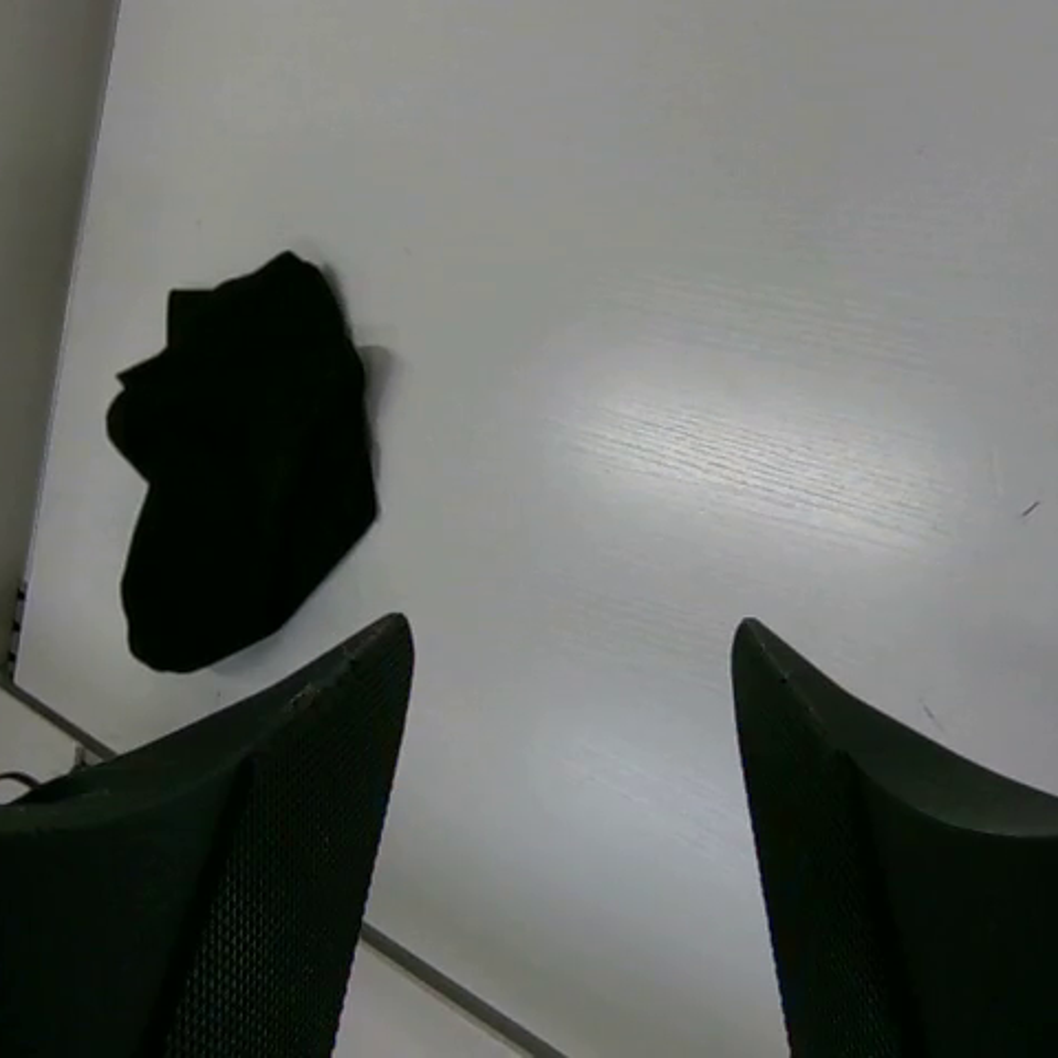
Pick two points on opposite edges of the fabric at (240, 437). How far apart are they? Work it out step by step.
Real span ≈ 24.7 cm
Edges: (228, 283), (256, 639)
Apparent span = √((256 - 228)² + (639 - 283)²) = 357 px
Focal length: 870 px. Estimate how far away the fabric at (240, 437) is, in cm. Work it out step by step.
Distance = focal length × real span / apparent span = 870 × 24.7 / 357 = 60.2 cm
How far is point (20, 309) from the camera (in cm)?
74.4
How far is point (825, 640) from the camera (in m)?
0.399
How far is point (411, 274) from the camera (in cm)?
53.0
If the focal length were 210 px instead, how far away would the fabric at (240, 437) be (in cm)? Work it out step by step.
Distance = focal length × real span / apparent span = 210 × 24.7 / 357 = 14.5 cm
